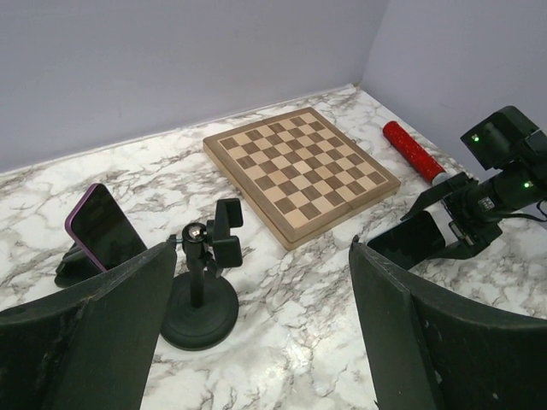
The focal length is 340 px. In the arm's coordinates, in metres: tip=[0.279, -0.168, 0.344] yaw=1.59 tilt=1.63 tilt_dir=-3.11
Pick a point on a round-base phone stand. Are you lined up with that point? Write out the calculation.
Round-base phone stand: at (201, 312)
Where the gripper would land if lowered vertically: below the image
Gap right in the image ~ -0.046 m
Gap up in the image ~ 0.115 m
Image right, in the arm's axes = (cos(yaw), sin(yaw)) = (cos(1.59), sin(1.59)) = (-0.019, 1.000)
Image up, in the arm's axes = (-sin(yaw), cos(yaw)) = (-1.000, -0.019)
Move = gap right * image right + gap up * image up = -0.046 * (-0.019, 1.000) + 0.115 * (-1.000, -0.019) = (-0.114, -0.048) m
Goal = tip + move = (0.279, -0.168) + (-0.114, -0.048) = (0.165, -0.216) m
Distance to move = sqrt((-0.114)**2 + (-0.048)**2) = 0.124 m
Lined up (within 0.02 m)? 0.124 >= 0.02, so no
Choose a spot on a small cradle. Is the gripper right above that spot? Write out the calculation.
Small cradle: at (73, 269)
Where the gripper would land if lowered vertically: below the image
Gap right in the image ~ -0.227 m
Gap up in the image ~ 0.162 m
Image right, in the arm's axes = (cos(yaw), sin(yaw)) = (cos(1.59), sin(1.59)) = (-0.019, 1.000)
Image up, in the arm's axes = (-sin(yaw), cos(yaw)) = (-1.000, -0.019)
Move = gap right * image right + gap up * image up = -0.227 * (-0.019, 1.000) + 0.162 * (-1.000, -0.019) = (-0.158, -0.230) m
Goal = tip + move = (0.279, -0.168) + (-0.158, -0.230) = (0.121, -0.398) m
Distance to move = sqrt((-0.158)**2 + (-0.230)**2) = 0.279 m
Lined up (within 0.02 m)? 0.279 >= 0.02, so no
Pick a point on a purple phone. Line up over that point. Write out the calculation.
Purple phone: at (102, 229)
Where the gripper would land if lowered vertically: below the image
Gap right in the image ~ -0.165 m
Gap up in the image ~ 0.160 m
Image right, in the arm's axes = (cos(yaw), sin(yaw)) = (cos(1.59), sin(1.59)) = (-0.019, 1.000)
Image up, in the arm's axes = (-sin(yaw), cos(yaw)) = (-1.000, -0.019)
Move = gap right * image right + gap up * image up = -0.165 * (-0.019, 1.000) + 0.160 * (-1.000, -0.019) = (-0.157, -0.168) m
Goal = tip + move = (0.279, -0.168) + (-0.157, -0.168) = (0.122, -0.336) m
Distance to move = sqrt((-0.157)**2 + (-0.168)**2) = 0.230 m
Lined up already (within 0.02 m)? 0.230 >= 0.02, so no
